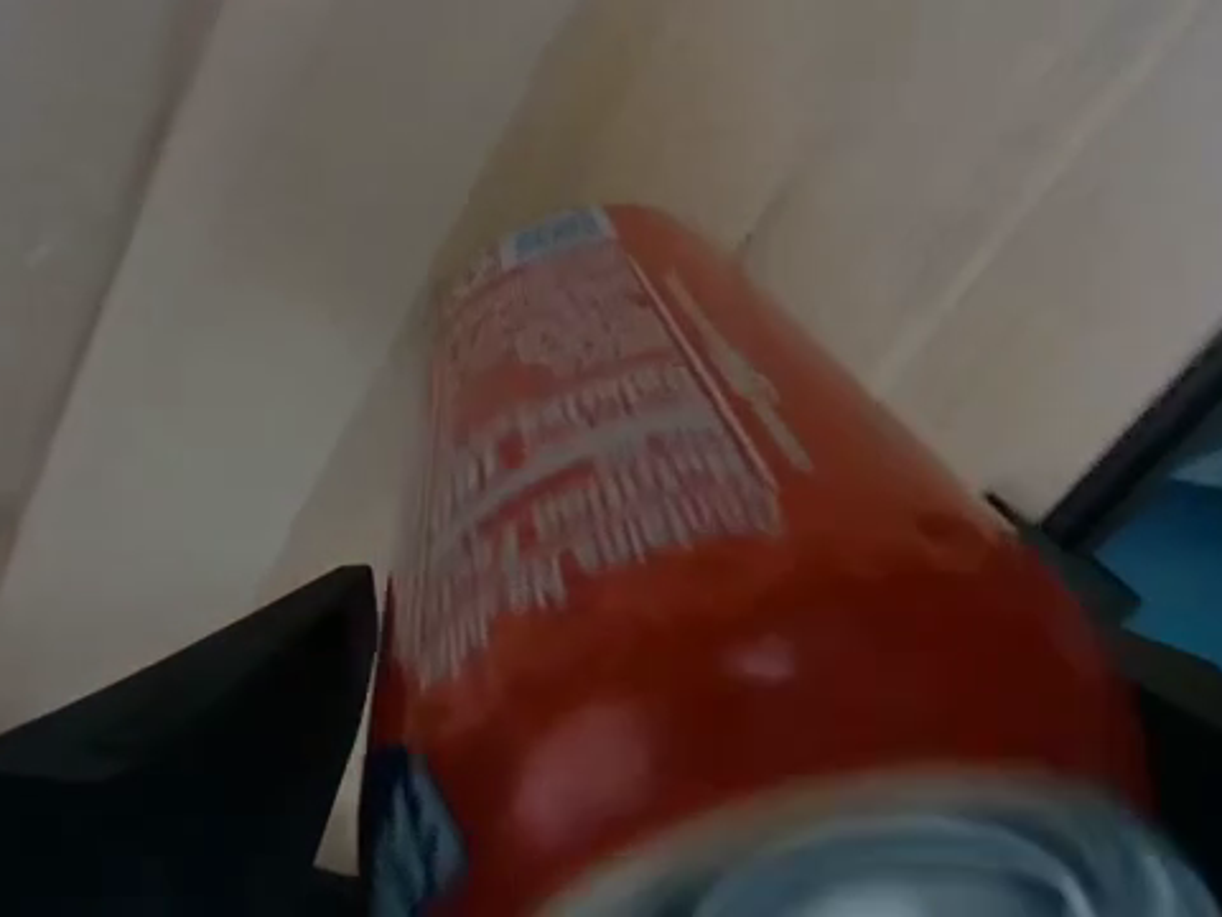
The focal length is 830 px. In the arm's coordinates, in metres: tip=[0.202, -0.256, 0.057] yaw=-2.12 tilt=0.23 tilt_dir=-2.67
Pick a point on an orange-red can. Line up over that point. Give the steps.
Orange-red can: at (693, 587)
Going straight down, the gripper lands at: (577, 408)
Error right in the image ≈ -0.011 m (measured parallel to the ground, though from here the point appears right of the landing spot)
Error up in the image ≈ 0.034 m (measured parallel to the ground, though from here the point appears below the landing spot)
Image right, in the arm's axes = (cos(yaw), sin(yaw)) = (cos(-2.12), sin(-2.12)) = (-0.522, -0.853)
Image up, in the arm's axes = (-sin(yaw), cos(yaw)) = (0.853, -0.522)
Move = error right · image right + error up · image up = -0.011 · (-0.522, -0.853) + 0.034 · (0.853, -0.522) = (0.035, -0.008) m
Goal = tip + move = (0.202, -0.256) + (0.035, -0.008) = (0.237, -0.264) m
Length of the move = √(0.035² + (-0.008)²) = 0.036 m
Lined up to begin with (within 0.02 m)? 0.036 ≥ 0.02, so no
